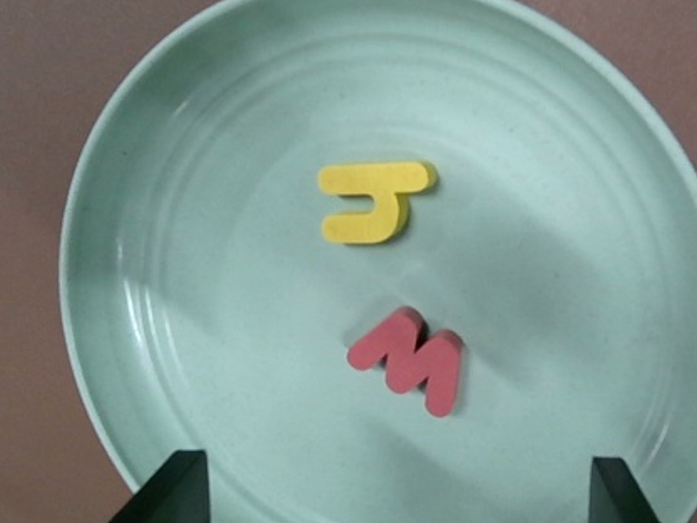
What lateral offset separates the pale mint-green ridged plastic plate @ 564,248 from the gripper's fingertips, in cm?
Right 4.5 cm.
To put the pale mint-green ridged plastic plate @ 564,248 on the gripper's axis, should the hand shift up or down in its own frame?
Up.
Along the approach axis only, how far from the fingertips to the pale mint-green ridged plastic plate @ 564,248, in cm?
2.7 cm.
